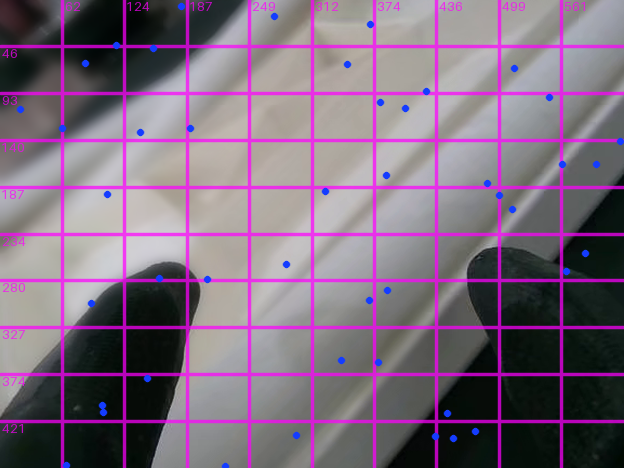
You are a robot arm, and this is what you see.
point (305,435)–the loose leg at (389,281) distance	44 mm.
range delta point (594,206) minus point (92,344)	87 mm.
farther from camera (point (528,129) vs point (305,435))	Point (528,129).
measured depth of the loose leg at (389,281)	118 mm.
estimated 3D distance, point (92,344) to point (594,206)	159 mm.
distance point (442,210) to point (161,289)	79 mm.
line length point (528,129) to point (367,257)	64 mm.
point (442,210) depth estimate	125 mm.
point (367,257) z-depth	122 mm.
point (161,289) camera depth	83 mm.
